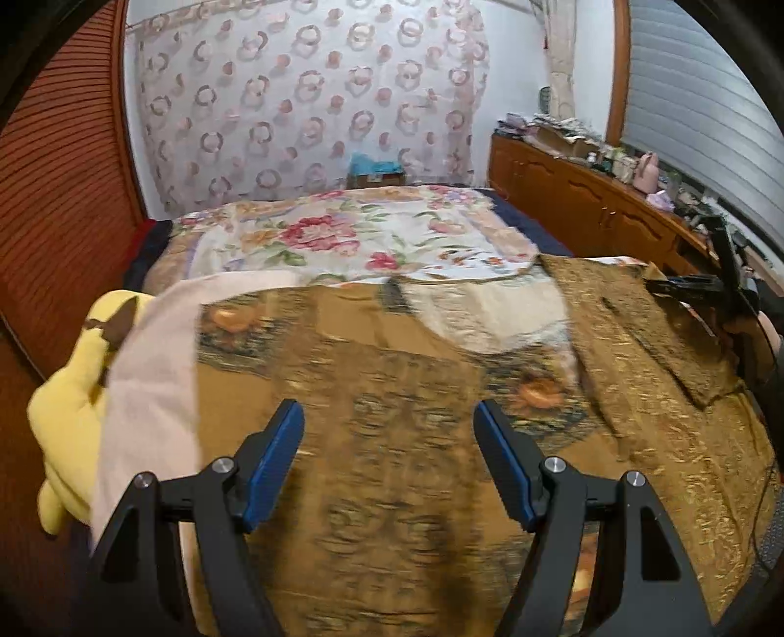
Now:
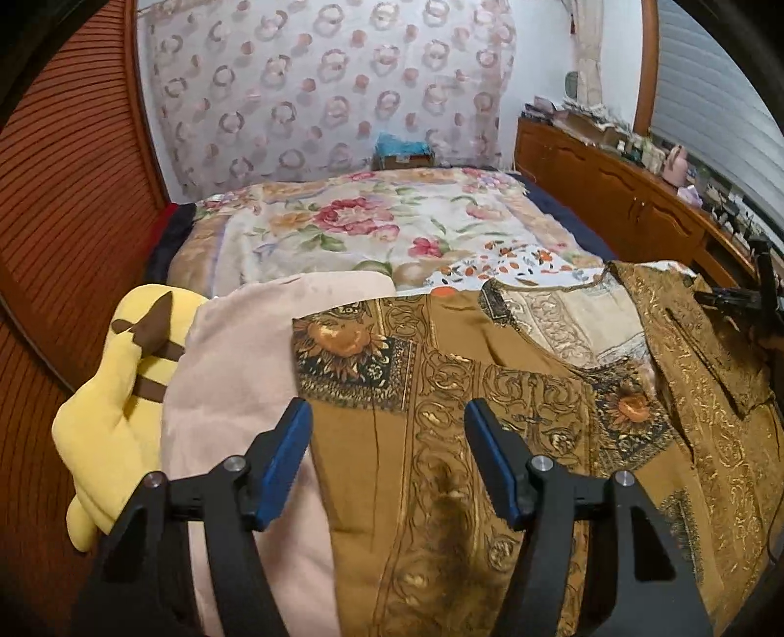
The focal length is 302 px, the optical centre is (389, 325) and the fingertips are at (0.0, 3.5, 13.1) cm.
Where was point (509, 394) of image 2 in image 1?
[383, 371]
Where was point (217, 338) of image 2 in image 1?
[153, 325]
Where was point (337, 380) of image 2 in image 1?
[221, 350]
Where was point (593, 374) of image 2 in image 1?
[492, 358]
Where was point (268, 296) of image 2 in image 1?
[192, 290]
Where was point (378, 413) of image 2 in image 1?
[248, 376]
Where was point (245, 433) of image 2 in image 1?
[159, 397]
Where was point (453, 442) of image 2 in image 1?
[311, 408]
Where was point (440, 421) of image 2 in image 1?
[303, 389]
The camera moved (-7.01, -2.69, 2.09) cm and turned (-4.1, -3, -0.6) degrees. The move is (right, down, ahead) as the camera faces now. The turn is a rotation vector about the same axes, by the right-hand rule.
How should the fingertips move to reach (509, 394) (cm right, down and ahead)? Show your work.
Same point in image 1: (383, 371)
Lens distortion: too large to triangulate
Depth: about 17.7 cm
Right of the camera: about 7.6 cm
Down from the camera: about 4.3 cm
Offset = (right, down, depth) - fingertips = (7.6, 4.3, 17.7) - (0.0, 3.5, 13.1) = (7.6, 0.8, 4.6) cm
Would closing now pinch that exact spot? no
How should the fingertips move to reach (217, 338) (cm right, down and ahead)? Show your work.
Same point in image 1: (153, 325)
Lens distortion: too large to triangulate
Depth: about 18.2 cm
Right of the camera: about -11.7 cm
Down from the camera: about 0.9 cm
Offset = (right, down, depth) - fingertips = (-11.7, 0.9, 18.2) - (0.0, 3.5, 13.1) = (-11.7, -2.6, 5.1) cm
Would closing now pinch that exact spot? no
